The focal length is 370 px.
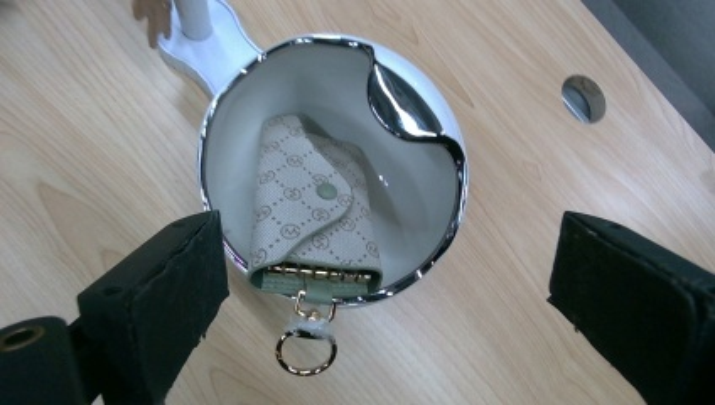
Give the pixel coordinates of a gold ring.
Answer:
[306, 353]

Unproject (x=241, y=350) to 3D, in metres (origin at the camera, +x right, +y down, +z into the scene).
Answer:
(-0.072, 0.092, 0.228)

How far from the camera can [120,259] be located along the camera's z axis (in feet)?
0.73

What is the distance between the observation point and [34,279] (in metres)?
0.21

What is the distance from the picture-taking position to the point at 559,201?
309 millimetres

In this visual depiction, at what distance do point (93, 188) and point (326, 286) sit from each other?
0.556 feet

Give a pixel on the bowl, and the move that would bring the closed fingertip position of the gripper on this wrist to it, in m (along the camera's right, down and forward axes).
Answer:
(338, 80), offset (-0.018, -0.069, 0.076)

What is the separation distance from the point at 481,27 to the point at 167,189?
0.960 ft

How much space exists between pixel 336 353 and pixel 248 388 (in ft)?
0.19

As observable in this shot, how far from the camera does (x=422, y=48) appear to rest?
0.31 meters

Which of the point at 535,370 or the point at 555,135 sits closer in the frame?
the point at 535,370

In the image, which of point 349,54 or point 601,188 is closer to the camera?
point 349,54

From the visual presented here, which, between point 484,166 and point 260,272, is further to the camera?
point 484,166

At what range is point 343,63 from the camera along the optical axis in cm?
17.7

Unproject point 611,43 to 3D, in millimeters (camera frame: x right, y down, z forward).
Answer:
(254, -159, 364)

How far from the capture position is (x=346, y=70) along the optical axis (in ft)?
0.59

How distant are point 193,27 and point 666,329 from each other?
0.28m

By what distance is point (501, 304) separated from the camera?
0.905 ft

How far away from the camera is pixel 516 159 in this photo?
1.008 feet
